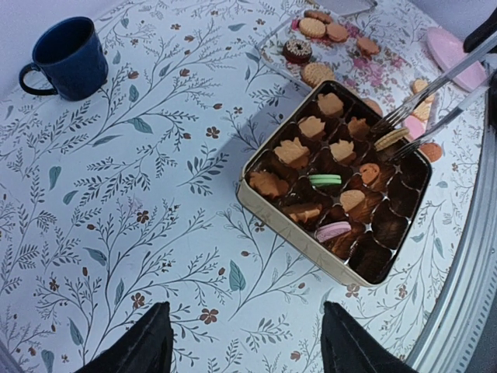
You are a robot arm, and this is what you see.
Which word, left or right, makes 'the orange cookie at (316, 73) is not to the ___ of the gripper' true from the camera's view?
left
To crop the brown cookie at (293, 155) out of the photo while keeping the orange cookie at (316, 73), which edge should you trim from: top or bottom?
bottom
